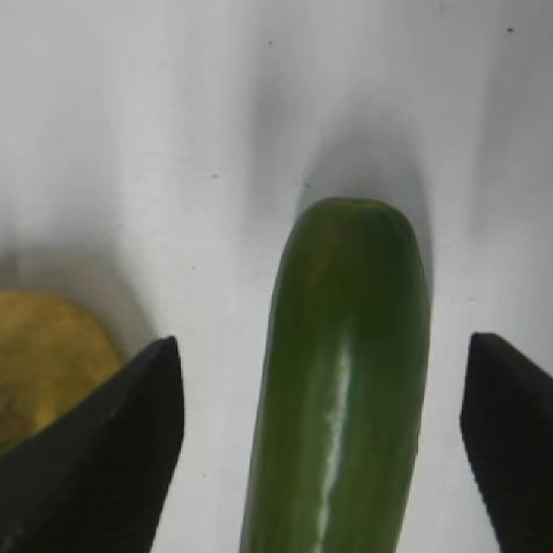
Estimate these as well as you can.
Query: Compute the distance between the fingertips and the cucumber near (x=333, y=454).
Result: approx. 3.3 cm
